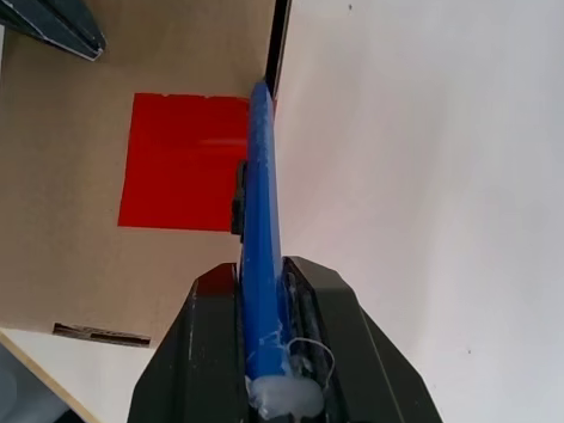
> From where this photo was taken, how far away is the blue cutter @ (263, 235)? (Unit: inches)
~3.3 in.
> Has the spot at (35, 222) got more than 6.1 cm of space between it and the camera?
Yep.
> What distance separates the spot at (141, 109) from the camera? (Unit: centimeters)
~13.9 cm.
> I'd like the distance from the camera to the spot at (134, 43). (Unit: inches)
~5.5 in.
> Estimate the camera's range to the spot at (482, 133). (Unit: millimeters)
~217 mm.
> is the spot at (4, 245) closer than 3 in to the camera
Nope.
